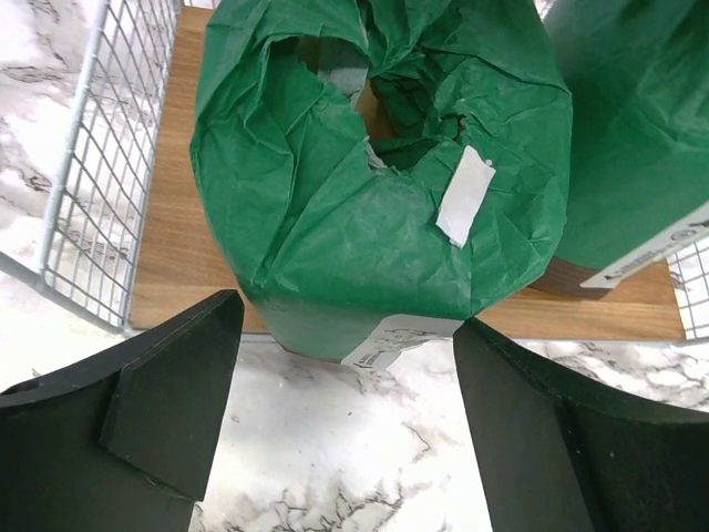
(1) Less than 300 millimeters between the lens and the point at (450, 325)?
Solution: yes
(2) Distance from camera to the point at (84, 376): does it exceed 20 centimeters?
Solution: no
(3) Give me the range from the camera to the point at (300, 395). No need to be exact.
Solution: ~21 centimeters
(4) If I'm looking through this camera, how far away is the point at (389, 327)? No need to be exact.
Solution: ~11 centimeters
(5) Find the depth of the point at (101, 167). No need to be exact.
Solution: ~23 centimeters
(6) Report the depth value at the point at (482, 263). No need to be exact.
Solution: ~10 centimeters
